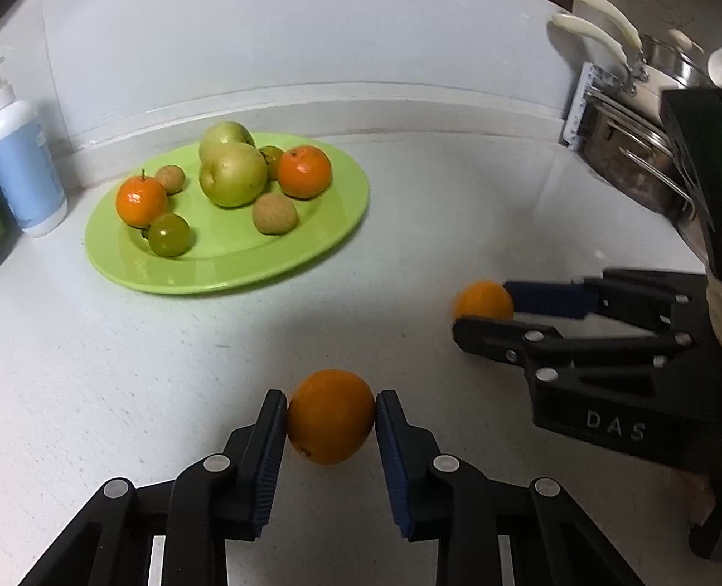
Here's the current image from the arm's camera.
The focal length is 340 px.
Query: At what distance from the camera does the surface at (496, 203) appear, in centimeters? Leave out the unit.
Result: 29.4
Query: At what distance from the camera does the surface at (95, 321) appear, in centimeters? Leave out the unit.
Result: 16.2
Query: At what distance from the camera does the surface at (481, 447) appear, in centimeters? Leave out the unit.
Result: 13.9
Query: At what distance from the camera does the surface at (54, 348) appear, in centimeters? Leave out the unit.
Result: 14.4
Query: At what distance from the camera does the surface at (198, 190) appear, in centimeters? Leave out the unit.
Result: 25.6
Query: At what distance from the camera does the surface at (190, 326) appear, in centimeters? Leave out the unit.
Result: 16.9
